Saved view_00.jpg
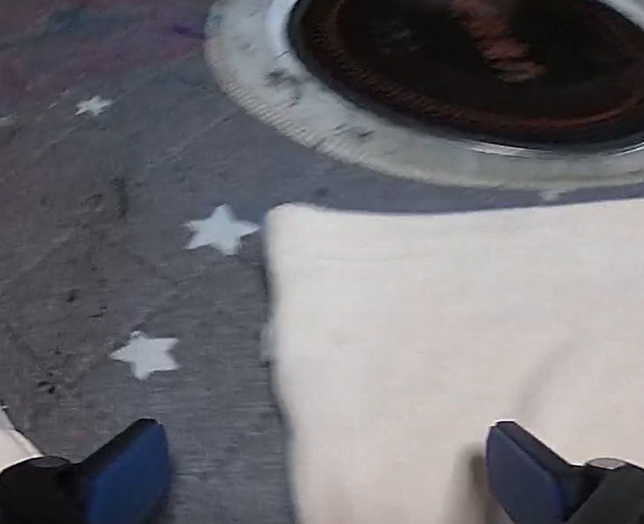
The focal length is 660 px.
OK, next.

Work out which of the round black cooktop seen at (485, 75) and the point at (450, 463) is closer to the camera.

The point at (450, 463) sits closer.

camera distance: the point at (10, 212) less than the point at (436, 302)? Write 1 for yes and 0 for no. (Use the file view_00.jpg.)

0

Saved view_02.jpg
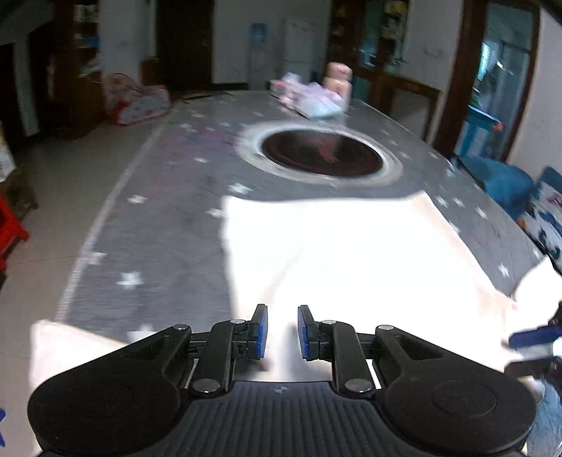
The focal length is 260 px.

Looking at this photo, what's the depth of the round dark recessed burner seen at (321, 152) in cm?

The depth is 46.5cm.

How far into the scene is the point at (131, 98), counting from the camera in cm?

I'd estimate 269.0cm.

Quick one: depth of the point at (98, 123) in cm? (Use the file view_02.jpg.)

275.8cm or so.

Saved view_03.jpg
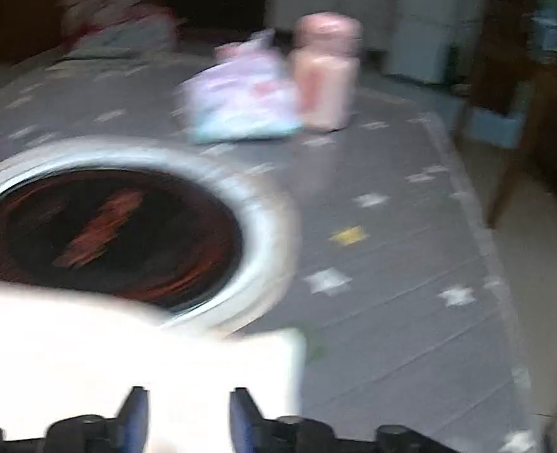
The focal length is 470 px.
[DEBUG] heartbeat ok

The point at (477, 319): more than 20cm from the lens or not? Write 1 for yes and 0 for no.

1

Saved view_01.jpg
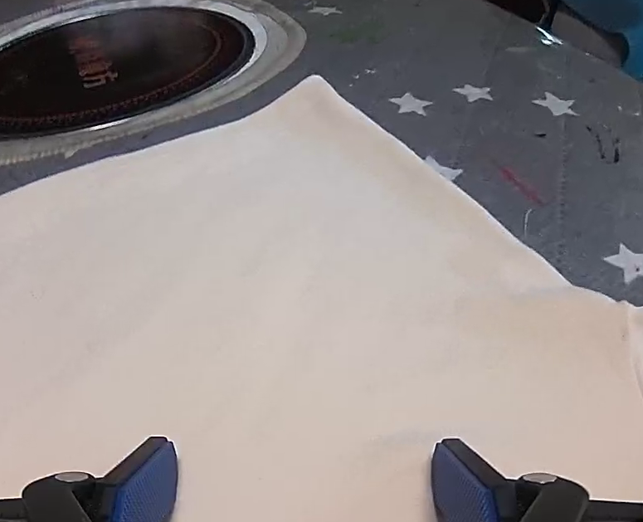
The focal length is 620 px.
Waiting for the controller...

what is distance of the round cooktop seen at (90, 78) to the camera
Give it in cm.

About 39.4cm.

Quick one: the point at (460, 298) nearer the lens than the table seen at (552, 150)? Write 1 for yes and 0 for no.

1

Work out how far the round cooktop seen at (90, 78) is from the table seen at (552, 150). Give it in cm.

Just about 30.2cm.

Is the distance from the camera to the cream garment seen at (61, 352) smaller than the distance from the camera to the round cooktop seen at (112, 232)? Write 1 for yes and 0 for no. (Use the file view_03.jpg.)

1

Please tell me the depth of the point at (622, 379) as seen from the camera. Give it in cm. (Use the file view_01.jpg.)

Close to 18.5cm.

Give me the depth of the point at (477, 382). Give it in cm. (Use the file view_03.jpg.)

29.6cm or so.

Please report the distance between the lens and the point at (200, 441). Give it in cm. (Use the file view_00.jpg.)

Around 18.6cm.

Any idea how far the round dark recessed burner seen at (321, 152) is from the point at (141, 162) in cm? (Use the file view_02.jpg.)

It's about 33.2cm.

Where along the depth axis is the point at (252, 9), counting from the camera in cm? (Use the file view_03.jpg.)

442.0cm, roughly.

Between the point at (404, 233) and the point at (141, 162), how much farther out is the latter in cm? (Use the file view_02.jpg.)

Looks like 11.1cm.

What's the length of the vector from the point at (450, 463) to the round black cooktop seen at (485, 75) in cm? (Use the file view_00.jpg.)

My estimate is 23.0cm.

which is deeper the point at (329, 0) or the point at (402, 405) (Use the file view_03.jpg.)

The point at (329, 0).

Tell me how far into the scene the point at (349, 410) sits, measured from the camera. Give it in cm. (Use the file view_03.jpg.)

Estimated at 25.9cm.

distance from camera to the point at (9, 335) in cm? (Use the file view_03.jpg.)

Approximately 25.1cm.

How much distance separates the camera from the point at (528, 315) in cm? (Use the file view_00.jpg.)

It's about 20.9cm away.

